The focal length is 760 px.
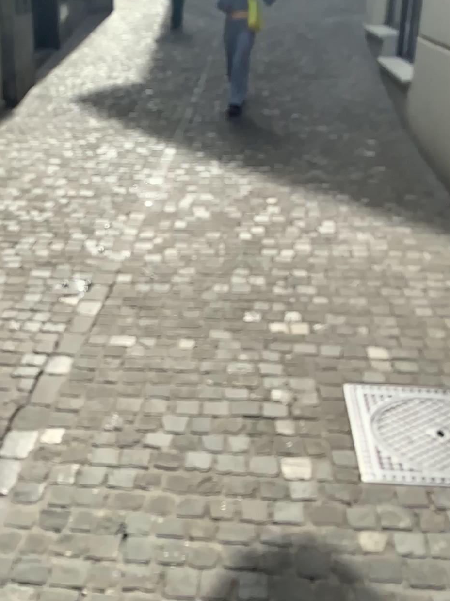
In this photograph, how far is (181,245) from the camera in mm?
4442

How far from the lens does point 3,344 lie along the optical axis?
10.7 feet

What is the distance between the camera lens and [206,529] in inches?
89.2

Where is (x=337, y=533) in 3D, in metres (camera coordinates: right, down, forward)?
(0.32, 0.67, 2.27)

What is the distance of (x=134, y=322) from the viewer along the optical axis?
11.5 feet

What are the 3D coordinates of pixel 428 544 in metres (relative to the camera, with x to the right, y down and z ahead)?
(0.57, 0.68, 2.24)

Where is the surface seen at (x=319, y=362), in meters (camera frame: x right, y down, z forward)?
(0.39, 0.25, 3.20)

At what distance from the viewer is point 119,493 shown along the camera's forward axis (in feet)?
7.90

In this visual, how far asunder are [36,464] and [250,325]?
4.25ft

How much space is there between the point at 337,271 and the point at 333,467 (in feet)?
5.59

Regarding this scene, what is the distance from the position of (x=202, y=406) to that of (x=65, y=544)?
2.72 ft

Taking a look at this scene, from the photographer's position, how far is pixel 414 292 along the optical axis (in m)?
3.82

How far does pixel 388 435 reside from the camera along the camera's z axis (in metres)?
2.73

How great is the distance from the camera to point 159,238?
455 centimetres

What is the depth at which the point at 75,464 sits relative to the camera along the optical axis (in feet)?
8.33
